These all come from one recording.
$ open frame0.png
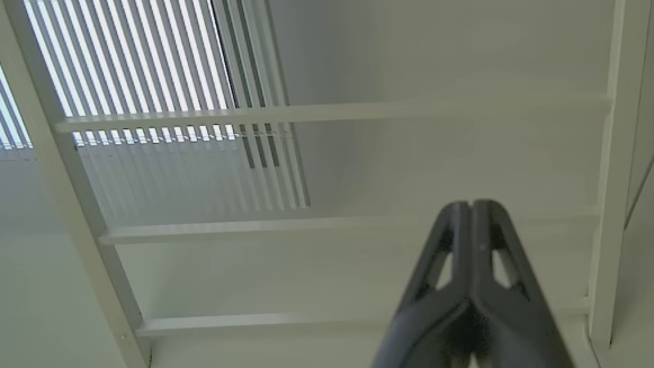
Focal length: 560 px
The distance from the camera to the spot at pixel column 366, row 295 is 1035 millimetres.
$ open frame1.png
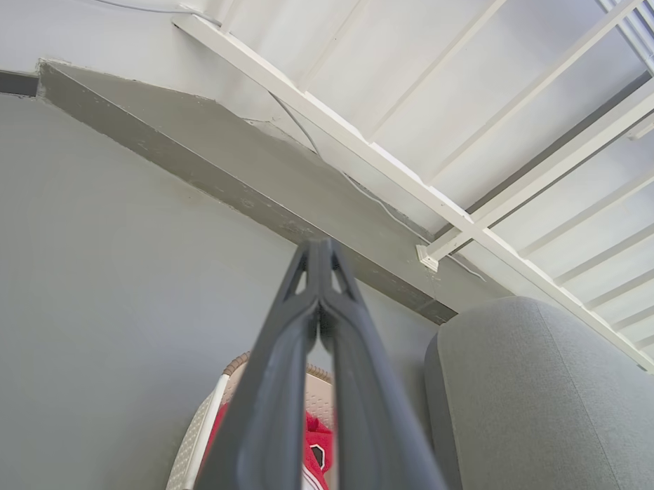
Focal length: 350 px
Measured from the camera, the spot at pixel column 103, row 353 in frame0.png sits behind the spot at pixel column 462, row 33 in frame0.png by 183 millimetres.
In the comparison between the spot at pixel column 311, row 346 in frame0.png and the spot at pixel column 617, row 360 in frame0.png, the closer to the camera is the spot at pixel column 617, row 360 in frame0.png.
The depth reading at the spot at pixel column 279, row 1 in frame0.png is 983 millimetres.
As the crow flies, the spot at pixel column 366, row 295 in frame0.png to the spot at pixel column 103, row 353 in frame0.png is 499 millimetres.
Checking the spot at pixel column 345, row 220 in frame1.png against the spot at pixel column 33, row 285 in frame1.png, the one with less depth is the spot at pixel column 33, row 285 in frame1.png.
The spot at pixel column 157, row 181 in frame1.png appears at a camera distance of 652 millimetres.
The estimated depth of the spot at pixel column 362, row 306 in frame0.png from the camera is 1028 millimetres.
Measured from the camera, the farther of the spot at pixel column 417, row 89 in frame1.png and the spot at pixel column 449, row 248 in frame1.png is the spot at pixel column 449, row 248 in frame1.png.
